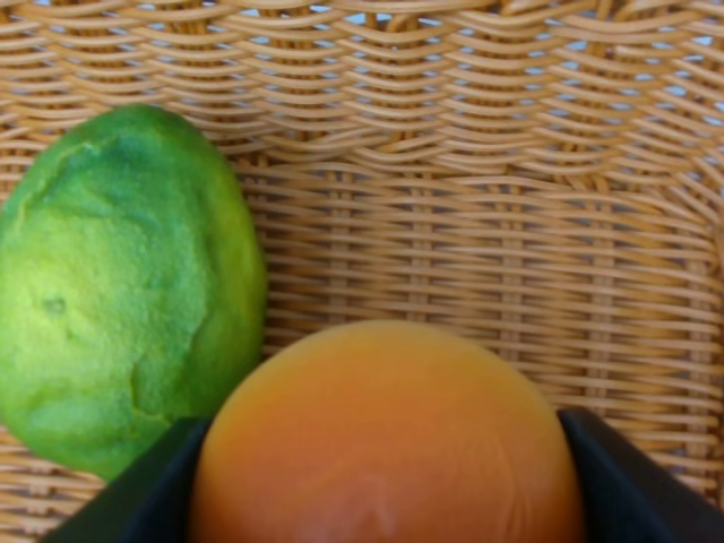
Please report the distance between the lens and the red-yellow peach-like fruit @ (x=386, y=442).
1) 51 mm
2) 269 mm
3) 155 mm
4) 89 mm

4

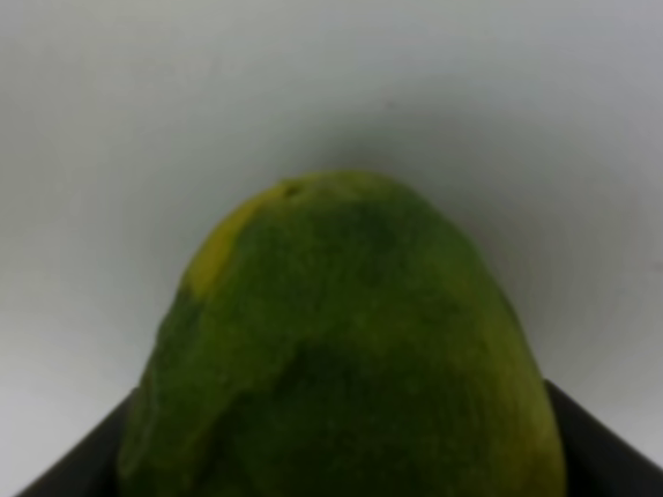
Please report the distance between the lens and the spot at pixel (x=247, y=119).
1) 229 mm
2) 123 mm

2

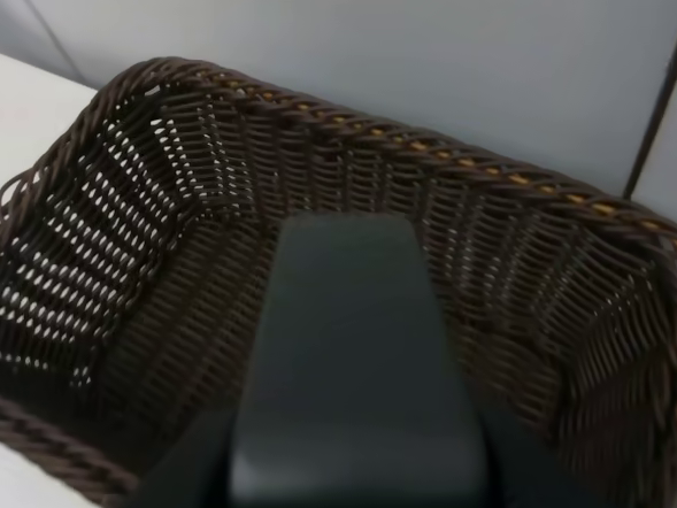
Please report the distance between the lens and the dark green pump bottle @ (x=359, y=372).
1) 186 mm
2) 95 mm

2

